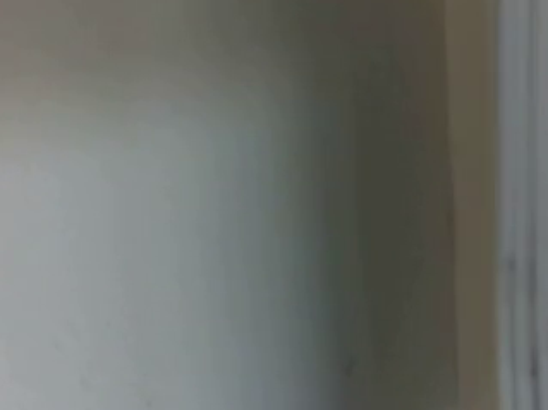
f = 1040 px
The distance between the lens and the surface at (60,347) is 0.124 m.
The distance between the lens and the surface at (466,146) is 0.207 m.
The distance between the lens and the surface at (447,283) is 0.209 m.
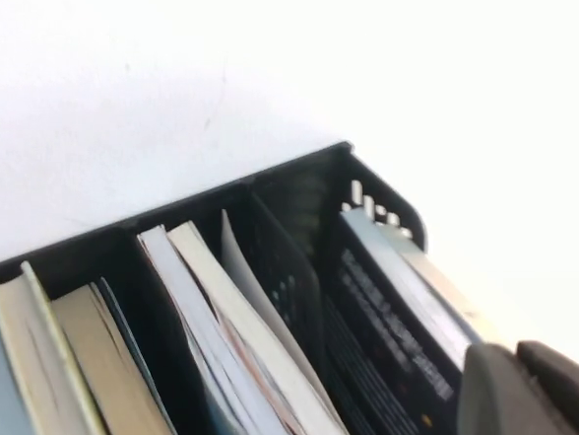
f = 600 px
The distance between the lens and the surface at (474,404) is 0.105 m.
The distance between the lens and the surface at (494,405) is 0.090 m.
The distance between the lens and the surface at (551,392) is 0.092 m.
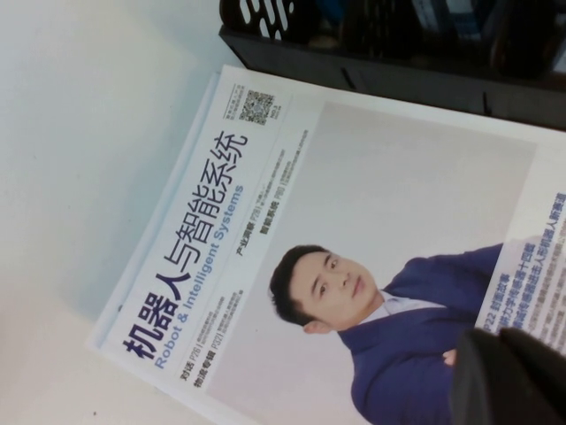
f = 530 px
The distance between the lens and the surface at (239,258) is 0.345 m.
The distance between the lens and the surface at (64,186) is 0.470 m.
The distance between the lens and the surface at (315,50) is 0.310 m.
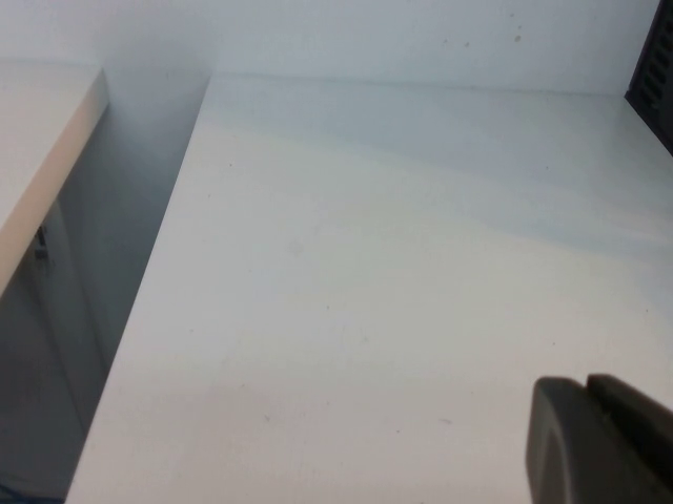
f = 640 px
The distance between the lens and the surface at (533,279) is 0.398 m.
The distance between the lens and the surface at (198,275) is 0.378 m.
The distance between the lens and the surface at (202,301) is 0.360 m.
